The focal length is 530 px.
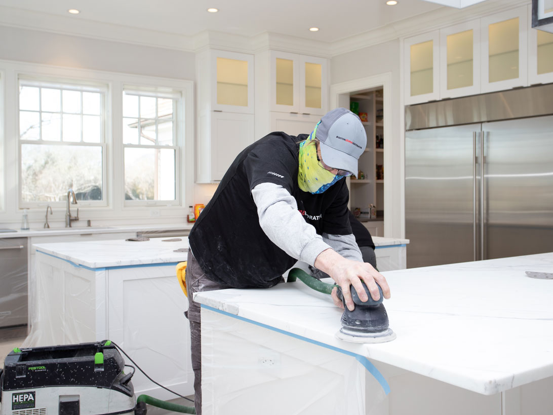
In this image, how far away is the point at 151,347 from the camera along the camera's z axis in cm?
262

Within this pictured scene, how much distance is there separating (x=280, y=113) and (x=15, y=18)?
8.27 feet

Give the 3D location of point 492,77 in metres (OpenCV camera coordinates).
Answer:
(1.74, -1.05, 4.20)

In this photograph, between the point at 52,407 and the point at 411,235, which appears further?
the point at 411,235

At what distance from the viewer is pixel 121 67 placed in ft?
17.0

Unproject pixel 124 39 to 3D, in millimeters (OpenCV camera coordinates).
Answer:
(-1468, -1620, 5166)

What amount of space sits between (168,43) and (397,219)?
2.88 m

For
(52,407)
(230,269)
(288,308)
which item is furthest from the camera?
(52,407)

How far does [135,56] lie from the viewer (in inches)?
207

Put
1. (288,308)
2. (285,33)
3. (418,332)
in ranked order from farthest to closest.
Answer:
(285,33), (288,308), (418,332)

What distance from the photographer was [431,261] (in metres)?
4.75

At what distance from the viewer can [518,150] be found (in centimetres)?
402

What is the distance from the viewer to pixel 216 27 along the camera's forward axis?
200 inches

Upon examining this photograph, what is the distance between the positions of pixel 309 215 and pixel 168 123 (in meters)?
4.30

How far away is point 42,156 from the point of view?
4.96 m

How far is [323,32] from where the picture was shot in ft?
17.1

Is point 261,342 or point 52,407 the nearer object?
point 261,342

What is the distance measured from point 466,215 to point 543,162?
777 millimetres

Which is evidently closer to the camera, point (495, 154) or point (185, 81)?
point (495, 154)

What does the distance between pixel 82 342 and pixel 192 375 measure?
587 millimetres

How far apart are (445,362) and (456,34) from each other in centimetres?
420

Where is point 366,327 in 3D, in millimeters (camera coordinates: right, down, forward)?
(171, 227, 1005)

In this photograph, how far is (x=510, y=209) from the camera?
161 inches
